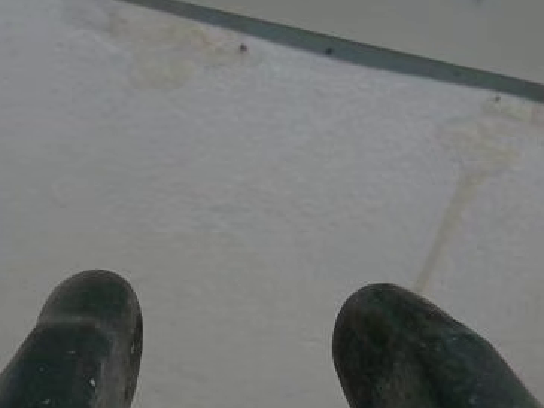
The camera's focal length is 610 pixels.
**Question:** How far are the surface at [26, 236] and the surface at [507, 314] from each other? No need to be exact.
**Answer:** Around 39 centimeters

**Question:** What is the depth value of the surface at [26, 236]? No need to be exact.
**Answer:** Around 43 centimeters

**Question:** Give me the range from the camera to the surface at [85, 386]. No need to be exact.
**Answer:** Around 6 centimeters

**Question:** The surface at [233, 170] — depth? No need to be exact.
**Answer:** Around 43 centimeters

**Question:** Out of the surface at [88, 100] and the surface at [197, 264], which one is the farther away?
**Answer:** The surface at [197, 264]

